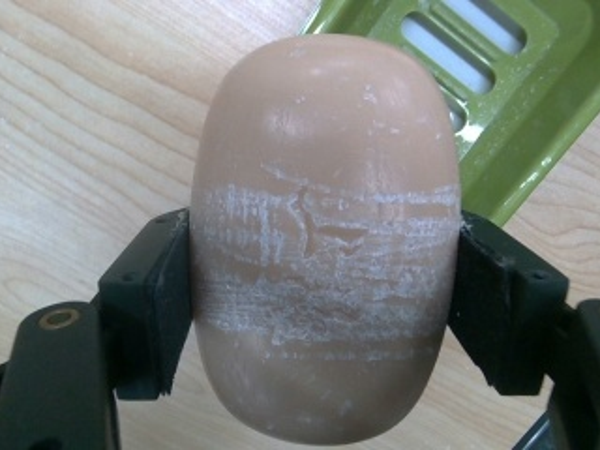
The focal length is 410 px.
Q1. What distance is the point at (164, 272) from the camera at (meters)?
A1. 0.07 m.

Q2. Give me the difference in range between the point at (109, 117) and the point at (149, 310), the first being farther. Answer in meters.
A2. 0.10 m.

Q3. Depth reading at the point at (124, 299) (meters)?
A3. 0.06 m.

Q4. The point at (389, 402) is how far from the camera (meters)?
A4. 0.08 m.

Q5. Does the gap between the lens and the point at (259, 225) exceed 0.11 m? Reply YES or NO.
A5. NO.

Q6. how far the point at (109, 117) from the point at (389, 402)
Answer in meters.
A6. 0.15 m.

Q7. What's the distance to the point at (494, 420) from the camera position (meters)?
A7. 0.20 m.

